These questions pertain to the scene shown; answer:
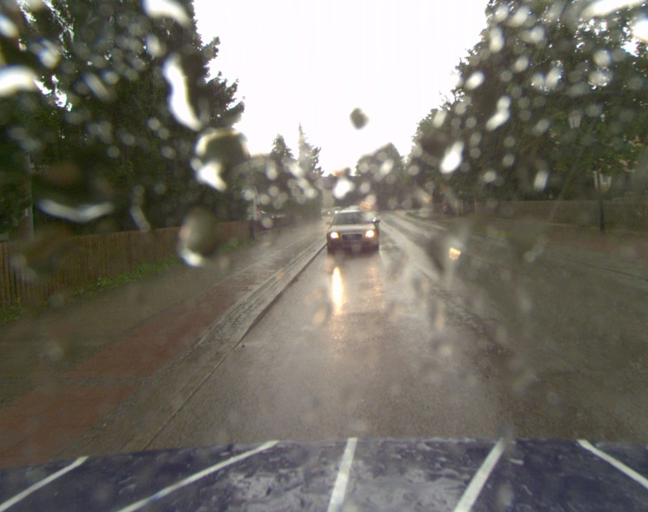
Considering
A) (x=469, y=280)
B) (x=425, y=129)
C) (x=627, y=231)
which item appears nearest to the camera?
(x=469, y=280)

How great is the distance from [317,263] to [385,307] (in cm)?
607

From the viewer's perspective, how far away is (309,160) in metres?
54.9

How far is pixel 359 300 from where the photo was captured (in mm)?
7975

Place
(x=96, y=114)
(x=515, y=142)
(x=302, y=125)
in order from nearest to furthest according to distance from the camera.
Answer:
(x=96, y=114)
(x=515, y=142)
(x=302, y=125)

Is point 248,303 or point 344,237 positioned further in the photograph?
point 344,237

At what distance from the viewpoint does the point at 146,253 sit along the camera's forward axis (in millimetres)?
10991

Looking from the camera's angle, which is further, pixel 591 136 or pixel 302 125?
pixel 302 125

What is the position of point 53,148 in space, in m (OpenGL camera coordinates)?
(-6.42, 2.62, -11.03)

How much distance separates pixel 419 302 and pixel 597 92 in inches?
839

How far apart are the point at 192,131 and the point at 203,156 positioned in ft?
2.71

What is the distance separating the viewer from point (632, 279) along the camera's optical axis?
27.3 feet

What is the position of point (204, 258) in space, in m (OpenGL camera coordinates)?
(-3.62, -0.03, -14.23)

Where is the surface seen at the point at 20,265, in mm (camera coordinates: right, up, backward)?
(-4479, -113, -7057)

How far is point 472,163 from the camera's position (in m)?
28.3

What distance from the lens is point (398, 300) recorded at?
781 cm

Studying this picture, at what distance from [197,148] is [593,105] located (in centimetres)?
1703

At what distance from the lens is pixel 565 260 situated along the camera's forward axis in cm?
1122

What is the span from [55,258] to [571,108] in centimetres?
2081

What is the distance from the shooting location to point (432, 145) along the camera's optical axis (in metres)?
47.9

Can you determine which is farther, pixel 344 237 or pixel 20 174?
pixel 344 237

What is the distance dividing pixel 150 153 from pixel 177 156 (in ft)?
6.99

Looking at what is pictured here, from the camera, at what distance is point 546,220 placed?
19.9 m
